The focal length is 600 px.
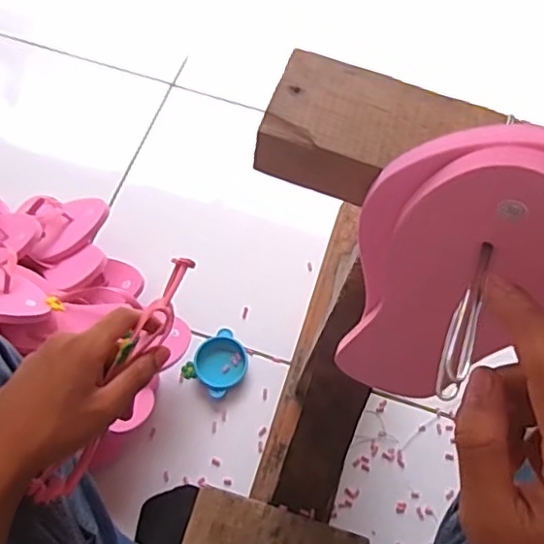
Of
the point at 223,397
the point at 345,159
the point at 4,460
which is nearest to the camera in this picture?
the point at 345,159

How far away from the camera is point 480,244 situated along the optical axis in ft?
0.856

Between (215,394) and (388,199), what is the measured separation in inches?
21.67

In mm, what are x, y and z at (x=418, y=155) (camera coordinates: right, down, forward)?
(63, -50, 256)

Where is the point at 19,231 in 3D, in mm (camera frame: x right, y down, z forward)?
(-321, -52, 761)

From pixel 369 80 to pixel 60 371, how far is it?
0.267m

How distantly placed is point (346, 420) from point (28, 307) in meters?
0.358

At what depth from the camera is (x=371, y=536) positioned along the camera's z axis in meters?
0.727

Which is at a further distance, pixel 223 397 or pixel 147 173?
pixel 147 173

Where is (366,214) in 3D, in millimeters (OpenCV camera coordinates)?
(46, -28, 294)

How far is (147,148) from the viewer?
955 millimetres

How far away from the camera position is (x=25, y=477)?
0.378 metres

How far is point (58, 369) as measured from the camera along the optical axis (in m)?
0.395

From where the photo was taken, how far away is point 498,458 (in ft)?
0.772

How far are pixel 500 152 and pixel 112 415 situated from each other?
307 mm

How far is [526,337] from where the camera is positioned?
225mm

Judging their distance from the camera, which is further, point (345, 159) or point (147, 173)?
point (147, 173)

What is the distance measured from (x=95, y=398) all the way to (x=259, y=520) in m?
0.326

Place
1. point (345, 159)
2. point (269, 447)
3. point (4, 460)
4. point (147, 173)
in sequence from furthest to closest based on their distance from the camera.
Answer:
point (147, 173), point (269, 447), point (4, 460), point (345, 159)

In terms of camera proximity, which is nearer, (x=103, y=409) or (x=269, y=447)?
(x=103, y=409)

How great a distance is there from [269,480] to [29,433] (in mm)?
378

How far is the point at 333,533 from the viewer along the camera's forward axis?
64.8 cm

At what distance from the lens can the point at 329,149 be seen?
28.5cm
